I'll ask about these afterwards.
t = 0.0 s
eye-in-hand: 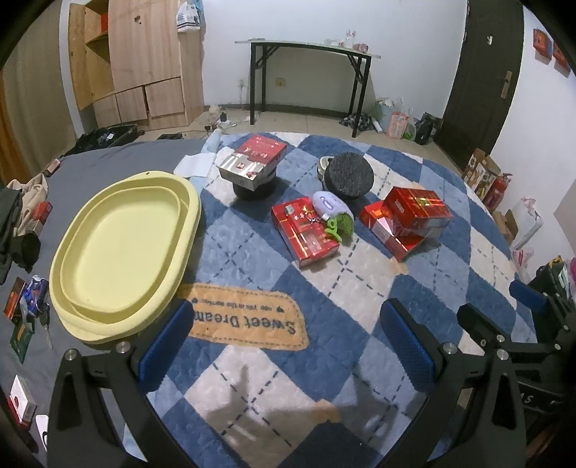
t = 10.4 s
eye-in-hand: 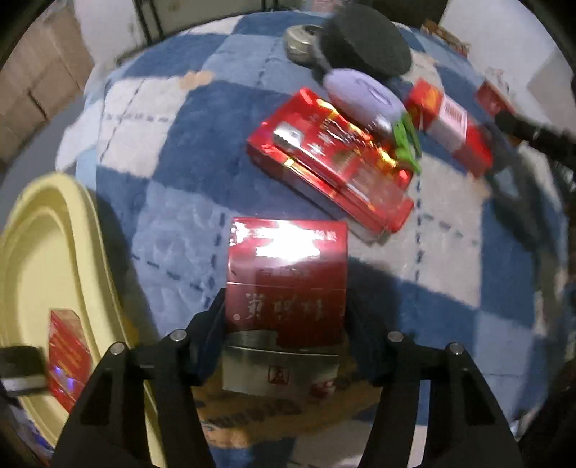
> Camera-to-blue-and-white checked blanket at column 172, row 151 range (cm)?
13.3 cm
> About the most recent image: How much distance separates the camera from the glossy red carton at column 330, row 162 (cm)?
10.7 cm
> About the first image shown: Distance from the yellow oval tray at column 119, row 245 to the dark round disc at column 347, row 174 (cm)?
35.8 cm
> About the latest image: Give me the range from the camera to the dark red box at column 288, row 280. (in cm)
9.2 cm
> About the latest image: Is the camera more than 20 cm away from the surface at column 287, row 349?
No
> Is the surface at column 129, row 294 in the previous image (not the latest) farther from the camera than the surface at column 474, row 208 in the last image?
Yes
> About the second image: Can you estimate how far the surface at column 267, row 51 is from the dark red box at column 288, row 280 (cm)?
21.1 cm
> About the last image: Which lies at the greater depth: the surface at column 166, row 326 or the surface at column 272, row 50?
The surface at column 272, row 50
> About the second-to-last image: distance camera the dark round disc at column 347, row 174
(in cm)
29.1 cm
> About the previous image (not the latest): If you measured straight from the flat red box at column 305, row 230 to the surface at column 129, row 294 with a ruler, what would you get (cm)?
24.5 cm
